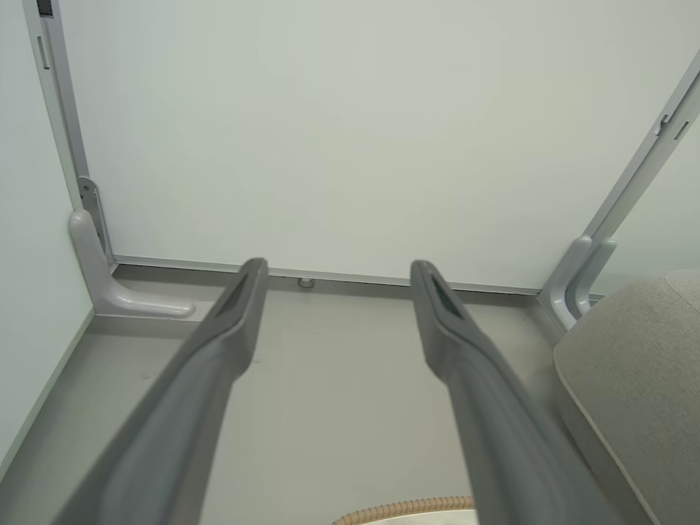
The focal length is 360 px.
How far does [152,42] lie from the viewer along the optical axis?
44.2cm

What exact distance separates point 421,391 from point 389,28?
1.937ft

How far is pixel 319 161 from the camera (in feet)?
1.919

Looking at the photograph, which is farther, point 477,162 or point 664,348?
point 477,162

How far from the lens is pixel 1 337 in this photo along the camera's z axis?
33.5 centimetres

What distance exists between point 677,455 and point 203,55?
781 millimetres

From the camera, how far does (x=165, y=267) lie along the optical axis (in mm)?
740

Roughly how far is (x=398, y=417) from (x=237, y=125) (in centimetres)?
54.0

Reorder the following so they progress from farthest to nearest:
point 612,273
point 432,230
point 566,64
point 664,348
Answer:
point 612,273, point 432,230, point 566,64, point 664,348

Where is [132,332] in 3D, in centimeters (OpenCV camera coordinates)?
(-38.8, 12.5, 60.9)

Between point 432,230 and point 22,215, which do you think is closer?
point 22,215

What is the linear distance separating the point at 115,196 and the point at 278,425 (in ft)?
1.515

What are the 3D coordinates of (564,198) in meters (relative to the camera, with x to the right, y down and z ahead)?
(0.418, -0.125, 0.706)

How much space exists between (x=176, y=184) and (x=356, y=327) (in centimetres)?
43.7

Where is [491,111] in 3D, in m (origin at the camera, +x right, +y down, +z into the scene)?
(0.228, -0.244, 0.577)

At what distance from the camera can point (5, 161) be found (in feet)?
1.033

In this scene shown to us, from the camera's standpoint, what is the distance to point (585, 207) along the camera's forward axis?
0.727 m

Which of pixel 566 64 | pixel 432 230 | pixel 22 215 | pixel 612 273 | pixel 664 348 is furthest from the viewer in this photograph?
pixel 612 273

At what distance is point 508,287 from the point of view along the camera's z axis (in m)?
0.840

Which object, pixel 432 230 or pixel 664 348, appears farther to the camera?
pixel 432 230

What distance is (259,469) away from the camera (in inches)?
19.45

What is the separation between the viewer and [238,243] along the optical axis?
662mm

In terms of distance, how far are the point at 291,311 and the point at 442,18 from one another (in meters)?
0.569
